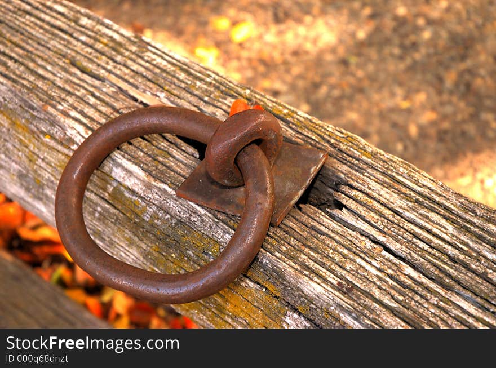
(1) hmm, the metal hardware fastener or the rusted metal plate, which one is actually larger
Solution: The metal hardware fastener.
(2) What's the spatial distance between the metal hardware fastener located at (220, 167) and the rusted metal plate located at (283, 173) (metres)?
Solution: 0.038 m.
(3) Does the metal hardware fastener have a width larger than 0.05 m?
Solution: Yes.
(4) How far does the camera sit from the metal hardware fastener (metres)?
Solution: 0.371 m.
